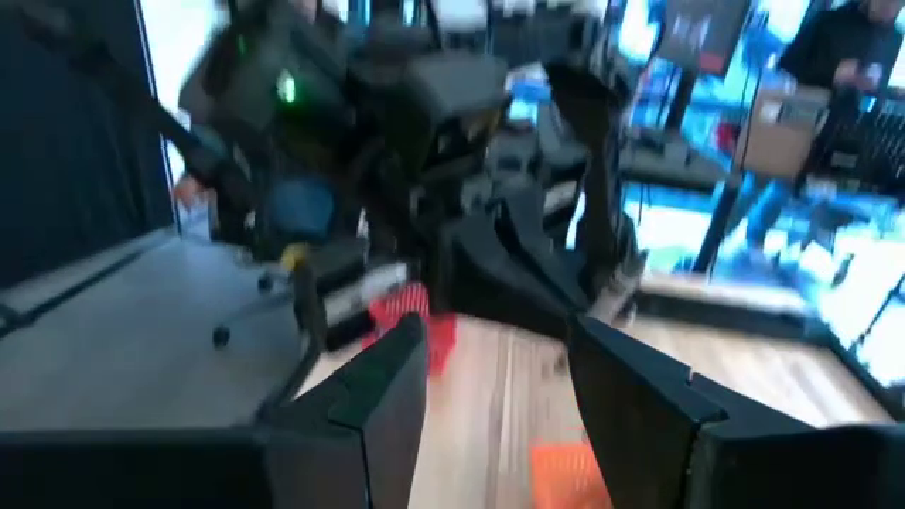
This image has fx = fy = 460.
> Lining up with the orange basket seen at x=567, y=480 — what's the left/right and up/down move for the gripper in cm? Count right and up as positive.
(8.4, -27.7)
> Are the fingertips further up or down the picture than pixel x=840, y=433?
up
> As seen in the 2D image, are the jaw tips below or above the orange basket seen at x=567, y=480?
above
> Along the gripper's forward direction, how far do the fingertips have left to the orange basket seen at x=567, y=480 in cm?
21.6
